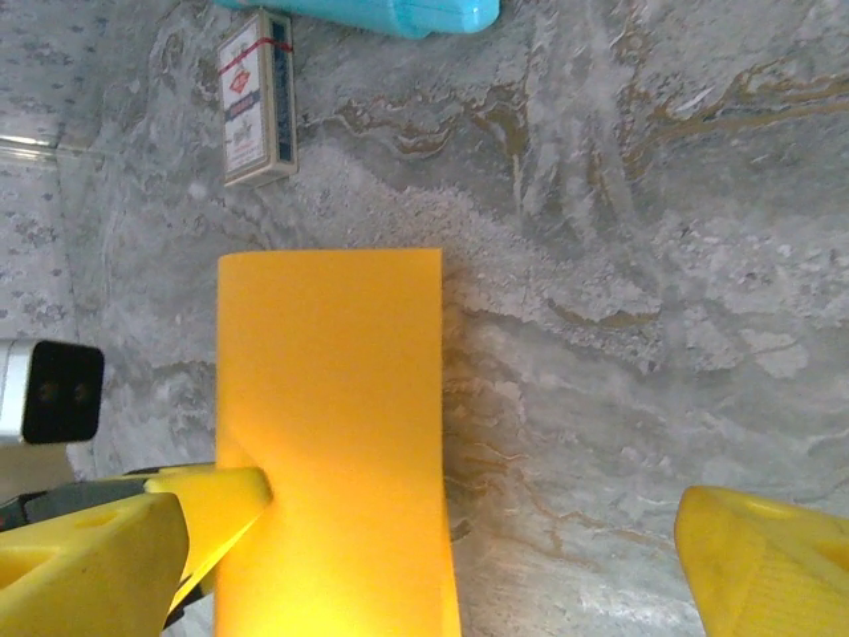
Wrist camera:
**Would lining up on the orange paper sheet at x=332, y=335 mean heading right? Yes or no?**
no

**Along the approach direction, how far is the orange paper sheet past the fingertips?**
10.9cm

